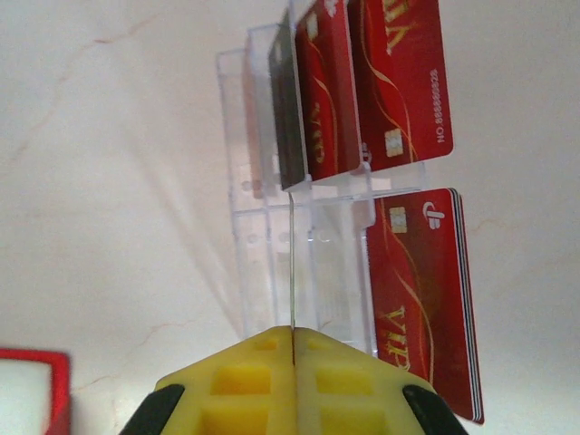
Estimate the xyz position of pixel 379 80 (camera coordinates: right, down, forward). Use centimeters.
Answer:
(3.9, -5.8, 15.1)

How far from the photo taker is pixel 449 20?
236 millimetres

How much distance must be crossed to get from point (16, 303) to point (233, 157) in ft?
0.640

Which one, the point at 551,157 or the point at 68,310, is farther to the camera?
the point at 68,310

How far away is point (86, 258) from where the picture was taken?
0.257 metres

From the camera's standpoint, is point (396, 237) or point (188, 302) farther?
point (188, 302)

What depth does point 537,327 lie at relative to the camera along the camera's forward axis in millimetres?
233

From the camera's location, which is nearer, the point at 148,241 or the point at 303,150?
the point at 303,150

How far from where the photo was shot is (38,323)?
0.260 meters

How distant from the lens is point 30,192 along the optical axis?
260 mm

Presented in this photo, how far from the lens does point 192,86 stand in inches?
9.85

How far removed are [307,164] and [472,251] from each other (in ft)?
0.433

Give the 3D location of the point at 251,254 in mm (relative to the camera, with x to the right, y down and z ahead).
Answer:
(-25, 25, 247)

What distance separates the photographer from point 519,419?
0.233 meters

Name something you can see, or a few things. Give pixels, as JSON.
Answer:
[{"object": "clear stand", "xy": [272, 254]}]

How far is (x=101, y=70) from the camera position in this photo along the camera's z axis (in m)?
0.255

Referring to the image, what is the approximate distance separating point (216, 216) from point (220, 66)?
10.5cm

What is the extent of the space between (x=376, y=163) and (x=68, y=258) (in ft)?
0.753
